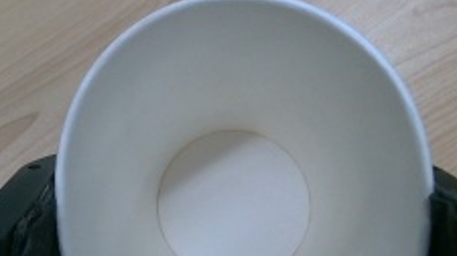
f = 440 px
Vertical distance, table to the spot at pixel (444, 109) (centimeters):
0.0
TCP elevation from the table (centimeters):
6.0
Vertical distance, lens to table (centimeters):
17.1
